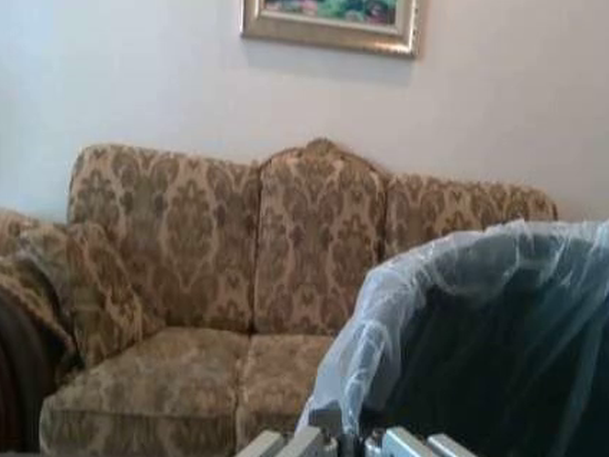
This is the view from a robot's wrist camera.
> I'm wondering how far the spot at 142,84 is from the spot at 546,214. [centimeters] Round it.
approx 175 cm
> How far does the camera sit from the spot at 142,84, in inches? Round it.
84 in, roughly.
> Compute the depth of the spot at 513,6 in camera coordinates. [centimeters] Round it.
220 cm from the camera.
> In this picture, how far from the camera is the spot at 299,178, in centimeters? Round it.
Depth: 194 cm.
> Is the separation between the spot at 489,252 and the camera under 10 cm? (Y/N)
N
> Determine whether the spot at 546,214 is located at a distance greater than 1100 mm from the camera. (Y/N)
Y
